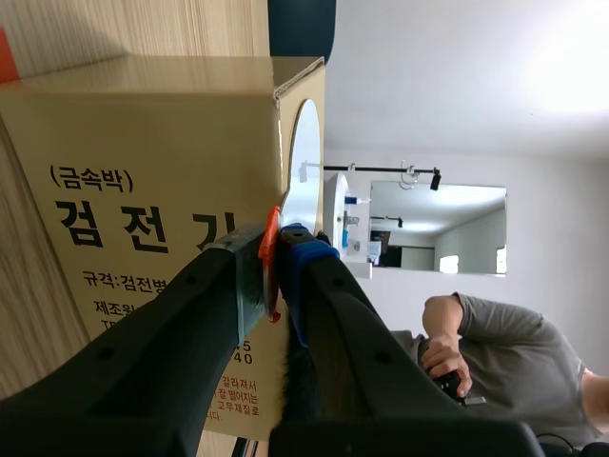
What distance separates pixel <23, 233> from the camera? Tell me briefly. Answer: The depth of pixel <23, 233> is 13.9 cm.
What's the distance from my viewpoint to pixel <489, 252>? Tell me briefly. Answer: Pixel <489, 252> is at a depth of 253.5 cm.
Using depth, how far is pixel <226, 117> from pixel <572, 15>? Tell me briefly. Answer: Measured point to point, pixel <226, 117> and pixel <572, 15> are 159.8 cm apart.
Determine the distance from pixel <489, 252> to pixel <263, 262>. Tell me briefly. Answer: Measured in 3D, the distance from pixel <489, 252> to pixel <263, 262> is 273.2 cm.
